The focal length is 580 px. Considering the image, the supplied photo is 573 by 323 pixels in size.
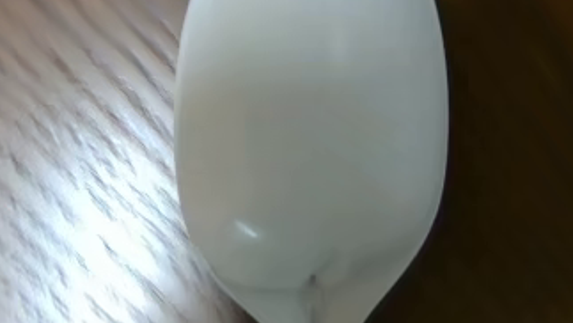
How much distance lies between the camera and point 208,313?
0.310 ft

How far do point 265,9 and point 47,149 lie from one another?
0.038 metres

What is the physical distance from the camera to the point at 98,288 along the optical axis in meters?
0.094

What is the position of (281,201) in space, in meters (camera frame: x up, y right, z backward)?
(-0.006, -0.001, -0.084)

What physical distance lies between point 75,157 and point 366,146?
0.140ft

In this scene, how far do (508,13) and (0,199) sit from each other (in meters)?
0.078

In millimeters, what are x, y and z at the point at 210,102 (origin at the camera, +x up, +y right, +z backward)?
(8, -10, -80)

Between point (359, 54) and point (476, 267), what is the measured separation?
39mm

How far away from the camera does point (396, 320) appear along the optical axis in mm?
94

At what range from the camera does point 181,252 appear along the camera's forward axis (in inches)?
3.56

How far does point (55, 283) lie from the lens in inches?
3.68

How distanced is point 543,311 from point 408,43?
0.050 meters

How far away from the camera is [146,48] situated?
0.263ft

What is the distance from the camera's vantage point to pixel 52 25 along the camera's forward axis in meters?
0.080

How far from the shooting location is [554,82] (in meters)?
0.080

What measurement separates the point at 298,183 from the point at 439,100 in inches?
0.89

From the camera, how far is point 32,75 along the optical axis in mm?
82

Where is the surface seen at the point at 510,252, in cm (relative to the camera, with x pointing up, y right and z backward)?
(-1.4, 3.5, -8.9)
